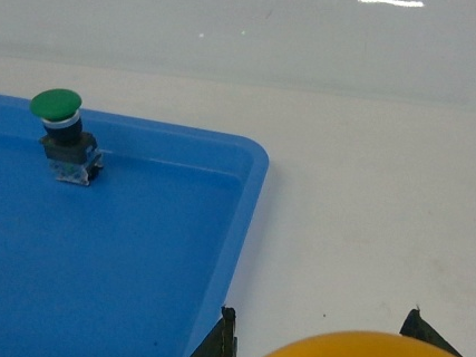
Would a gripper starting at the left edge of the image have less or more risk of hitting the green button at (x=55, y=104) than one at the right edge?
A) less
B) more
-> B
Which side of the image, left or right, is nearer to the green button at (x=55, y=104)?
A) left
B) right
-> A
